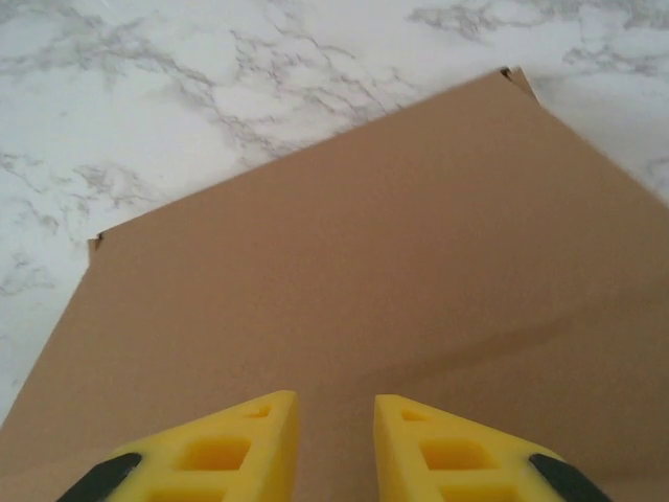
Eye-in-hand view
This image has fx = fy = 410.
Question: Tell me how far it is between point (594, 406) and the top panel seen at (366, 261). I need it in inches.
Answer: 4.8 in

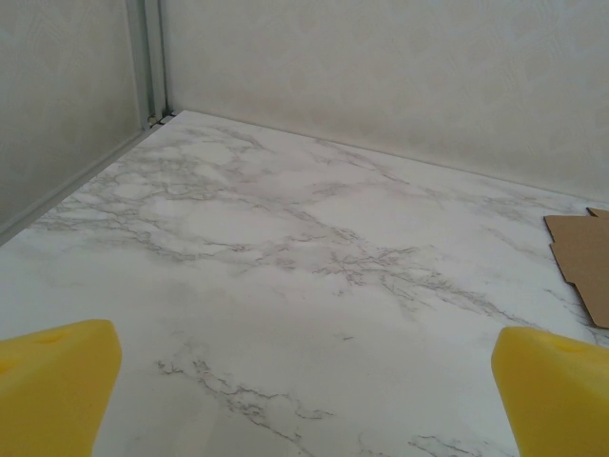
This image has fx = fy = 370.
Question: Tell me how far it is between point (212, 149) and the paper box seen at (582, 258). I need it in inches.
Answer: 14.8 in

